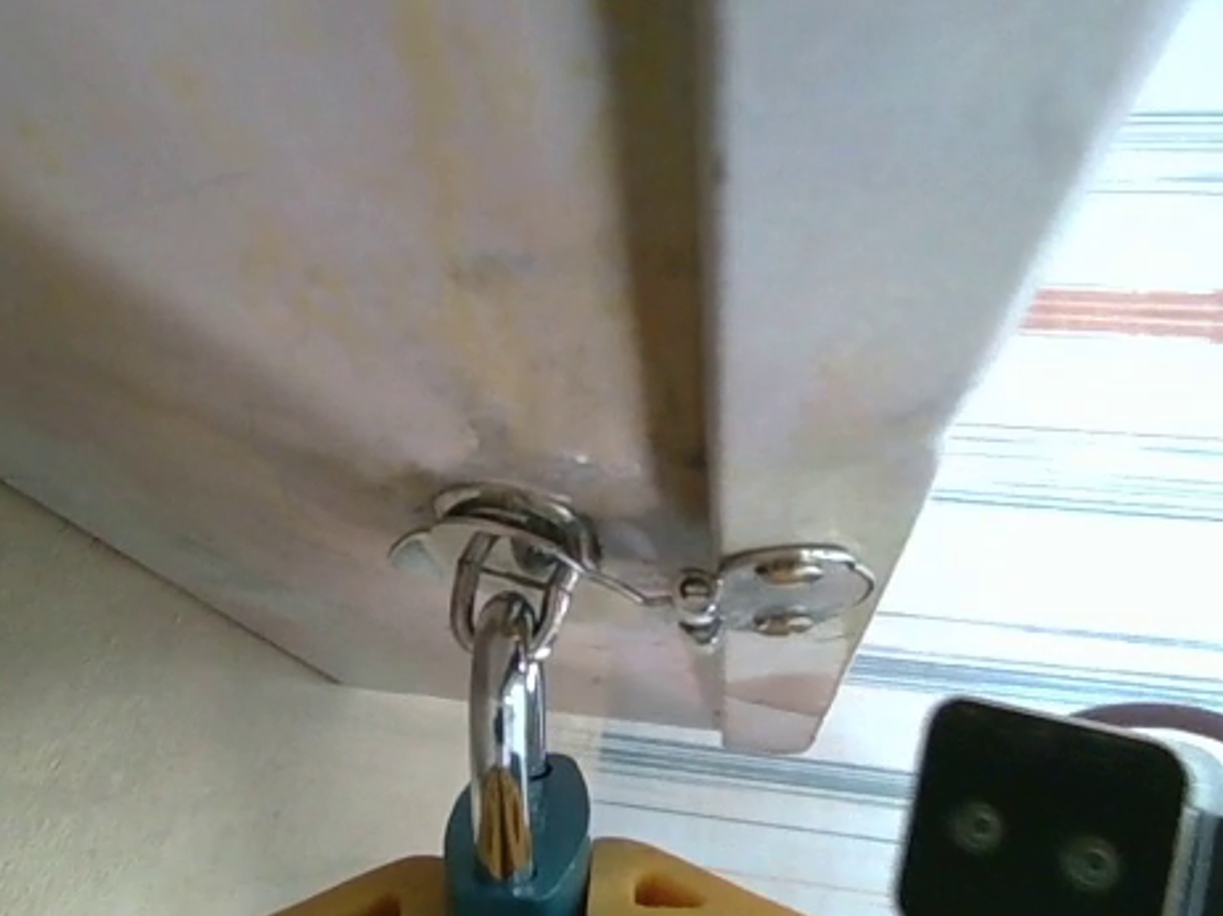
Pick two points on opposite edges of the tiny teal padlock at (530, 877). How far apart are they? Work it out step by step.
Actual span: about 1.0 cm
Endpoints: (448, 877), (586, 877)
Apparent span = 586 - 448 = 138 px
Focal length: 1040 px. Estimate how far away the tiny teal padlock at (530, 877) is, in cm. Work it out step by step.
Distance from the camera = focal length * actual span / apparent span = 1040 * 1.0 / 138 = 7.5 cm
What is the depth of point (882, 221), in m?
0.043
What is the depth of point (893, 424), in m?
0.058
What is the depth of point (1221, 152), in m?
0.601
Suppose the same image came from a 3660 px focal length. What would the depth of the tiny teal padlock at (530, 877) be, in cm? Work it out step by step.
Distance from the camera = focal length * actual span / apparent span = 3660 * 1.0 / 138 = 26.5 cm
